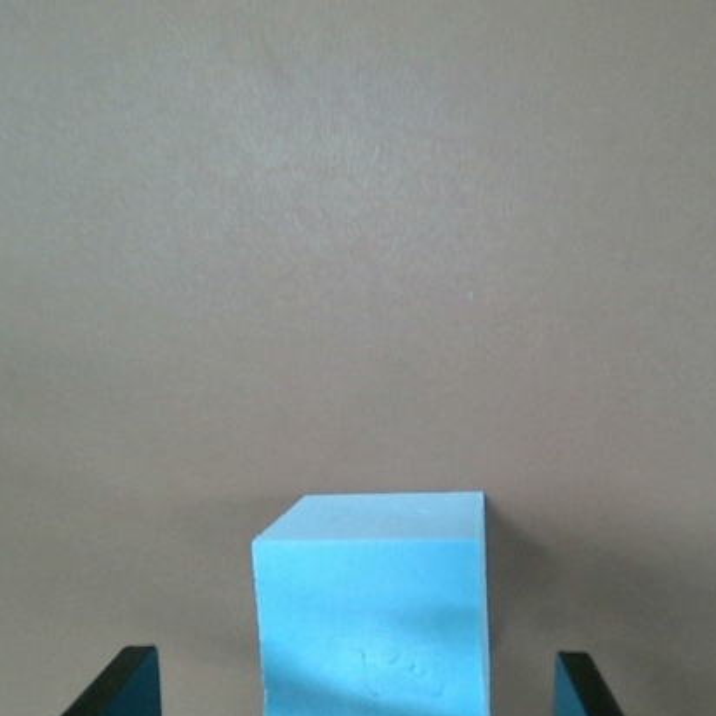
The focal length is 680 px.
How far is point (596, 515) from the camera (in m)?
0.223
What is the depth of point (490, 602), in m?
0.229
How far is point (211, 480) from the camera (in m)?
0.234
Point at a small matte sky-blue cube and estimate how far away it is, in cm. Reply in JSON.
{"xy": [371, 581], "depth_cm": 16.7}
